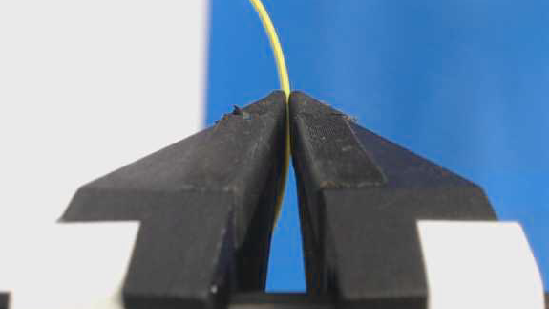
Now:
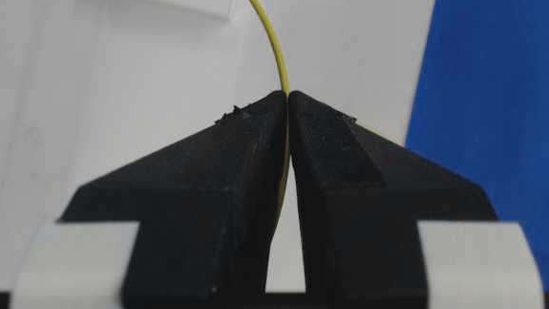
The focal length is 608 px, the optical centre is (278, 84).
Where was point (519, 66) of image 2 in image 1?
hidden
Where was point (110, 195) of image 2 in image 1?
on the gripper
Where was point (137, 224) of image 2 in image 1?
on the gripper
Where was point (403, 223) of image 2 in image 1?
on the gripper
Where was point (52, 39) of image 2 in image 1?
out of view
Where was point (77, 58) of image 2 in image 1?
out of view
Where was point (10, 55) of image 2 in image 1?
out of view
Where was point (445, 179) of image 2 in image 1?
on the gripper
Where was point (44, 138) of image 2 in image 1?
out of view
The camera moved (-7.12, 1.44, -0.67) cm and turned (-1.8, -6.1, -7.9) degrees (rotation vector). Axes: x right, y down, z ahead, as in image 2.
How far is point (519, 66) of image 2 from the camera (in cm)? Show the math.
In image 1: hidden, so can't triangulate
Depth by eye ≈ 28.4 cm
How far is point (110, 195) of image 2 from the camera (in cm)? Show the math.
In image 1: it moves with the camera, so can't triangulate
Depth by eye ≈ 7.5 cm
